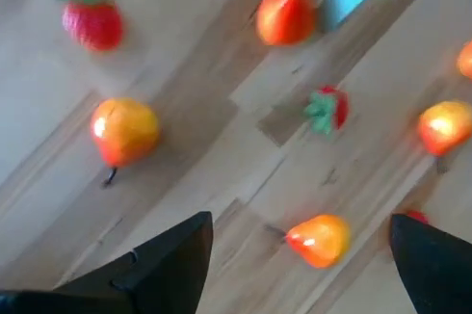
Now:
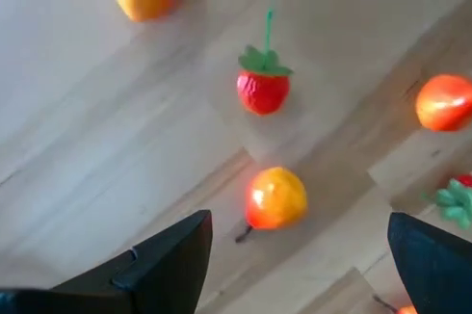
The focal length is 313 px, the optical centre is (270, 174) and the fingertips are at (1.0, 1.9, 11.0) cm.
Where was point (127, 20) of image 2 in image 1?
out of view
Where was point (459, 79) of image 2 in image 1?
out of view
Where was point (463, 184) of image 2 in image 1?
[323, 92]
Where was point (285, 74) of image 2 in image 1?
[109, 2]
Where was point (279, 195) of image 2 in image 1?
[113, 119]
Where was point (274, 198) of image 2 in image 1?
[109, 123]
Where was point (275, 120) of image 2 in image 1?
[120, 57]
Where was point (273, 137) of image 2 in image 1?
[122, 75]
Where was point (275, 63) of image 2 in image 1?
out of view
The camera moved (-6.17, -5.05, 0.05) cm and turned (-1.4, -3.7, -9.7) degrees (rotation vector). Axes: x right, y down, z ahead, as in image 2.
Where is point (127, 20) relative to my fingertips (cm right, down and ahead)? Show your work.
Match in image 1: out of view, so can't triangulate
Depth ~ 15.3 cm
Right of the camera = (x - centre x) * depth / focal length = (127 - 270) * 15.3 / 313 = -7.0 cm
Down from the camera = (y - centre y) * depth / focal length = (20 - 174) * 15.3 / 313 = -7.5 cm
Offset = (right, down, depth) - fingertips = (-7.0, -7.5, 15.3) - (1.0, 1.9, 11.0) = (-8.0, -9.4, 4.3) cm
Is that point where the fingertips would close? no
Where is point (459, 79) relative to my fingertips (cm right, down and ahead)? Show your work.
Match in image 1: out of view, so can't triangulate
Depth ~ 15.8 cm
Right of the camera ~ 9.7 cm
Down from the camera ~ -4.9 cm
Offset = (right, down, depth) - fingertips = (9.7, -4.9, 15.8) - (1.0, 1.9, 11.0) = (8.7, -6.8, 4.8) cm
Is that point where the fingertips would close? no
